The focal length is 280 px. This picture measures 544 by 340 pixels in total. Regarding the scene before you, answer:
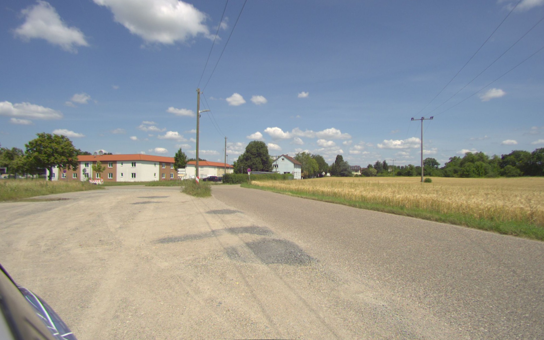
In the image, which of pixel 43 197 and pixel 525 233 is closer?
pixel 525 233

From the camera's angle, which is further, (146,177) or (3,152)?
(146,177)

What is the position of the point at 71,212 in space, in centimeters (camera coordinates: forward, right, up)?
(1190, -827, -179)

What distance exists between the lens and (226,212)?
35.0 ft

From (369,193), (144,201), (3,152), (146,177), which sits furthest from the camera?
(146,177)

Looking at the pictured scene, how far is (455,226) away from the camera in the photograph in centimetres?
712

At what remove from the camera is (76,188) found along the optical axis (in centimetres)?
3162

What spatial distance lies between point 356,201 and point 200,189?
11777mm

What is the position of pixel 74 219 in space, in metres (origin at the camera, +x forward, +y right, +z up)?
(10.18, -6.97, -1.76)

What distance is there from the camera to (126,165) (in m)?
73.1

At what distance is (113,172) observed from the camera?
243 ft

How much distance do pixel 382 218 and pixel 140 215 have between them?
8567mm

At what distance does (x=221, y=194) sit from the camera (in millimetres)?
21392

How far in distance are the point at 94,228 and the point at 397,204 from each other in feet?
36.2

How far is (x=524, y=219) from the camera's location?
7.63m

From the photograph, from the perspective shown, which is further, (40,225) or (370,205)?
(370,205)

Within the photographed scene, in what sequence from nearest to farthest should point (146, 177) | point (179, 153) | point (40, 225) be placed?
point (40, 225) < point (179, 153) < point (146, 177)

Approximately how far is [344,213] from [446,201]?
360cm

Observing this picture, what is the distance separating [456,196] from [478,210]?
1.88 metres

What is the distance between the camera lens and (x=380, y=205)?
10.9m

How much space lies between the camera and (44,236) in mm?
7033

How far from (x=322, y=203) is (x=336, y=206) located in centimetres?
160

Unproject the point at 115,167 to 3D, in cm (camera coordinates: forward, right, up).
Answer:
(7400, -3990, 27)
